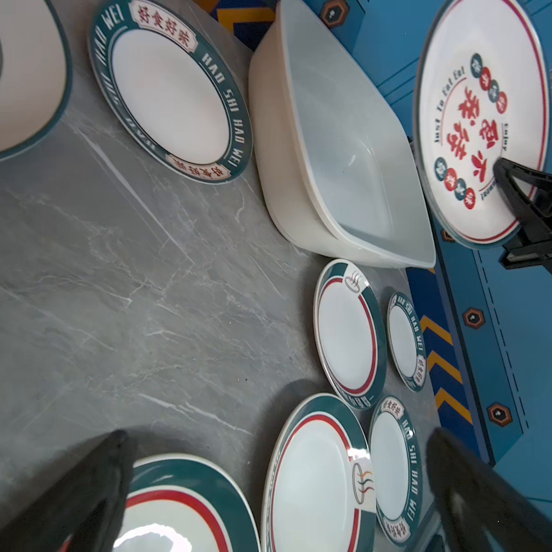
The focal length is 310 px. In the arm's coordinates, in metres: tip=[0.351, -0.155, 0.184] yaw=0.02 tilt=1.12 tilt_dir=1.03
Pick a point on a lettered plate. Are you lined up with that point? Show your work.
Lettered plate: at (164, 77)
Spot straight below the gripper: (79, 432)
Offset right in the image ≈ 0.008 m
Offset up in the image ≈ 0.309 m
Image right, in the arm's axes = (cos(yaw), sin(yaw)) = (cos(0.02), sin(0.02)) = (1.000, 0.020)
Image up, in the arm's axes = (-sin(yaw), cos(yaw)) = (-0.020, 1.000)
Move = offset right × image right + offset up × image up = 0.008 × (1.000, 0.020) + 0.309 × (-0.020, 1.000) = (0.002, 0.309) m
Target = tip + move = (0.351, -0.155) + (0.002, 0.309) = (0.353, 0.154) m
Distance to move = √(0.002² + 0.309²) = 0.309 m
Lined up (within 0.02 m)? 0.309 ≥ 0.02, so no
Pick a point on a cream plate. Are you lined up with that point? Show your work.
Cream plate: at (317, 512)
Spot straight below the gripper: (79, 432)
Offset right in the image ≈ 0.259 m
Offset up in the image ≈ -0.086 m
Image right, in the arm's axes = (cos(yaw), sin(yaw)) = (cos(0.02), sin(0.02)) = (1.000, 0.020)
Image up, in the arm's axes = (-sin(yaw), cos(yaw)) = (-0.020, 1.000)
Move = offset right × image right + offset up × image up = 0.259 × (1.000, 0.020) + (-0.086) × (-0.020, 1.000) = (0.261, -0.081) m
Target = tip + move = (0.351, -0.155) + (0.261, -0.081) = (0.612, -0.236) m
Distance to move = √(0.261² + (-0.081)²) = 0.273 m
Lined up (within 0.02 m)? 0.273 ≥ 0.02, so no
